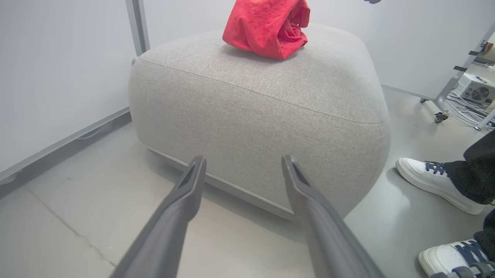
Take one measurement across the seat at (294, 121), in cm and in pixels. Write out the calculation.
True span ≈ 52.7 cm
Edge pixels: (136, 133), (388, 115)
Apparent span = sqrt((388 - 136)^2 + (133 - 115)^2) = 253 px
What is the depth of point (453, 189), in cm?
55.7
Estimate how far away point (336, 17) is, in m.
1.076
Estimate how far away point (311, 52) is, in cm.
40.5
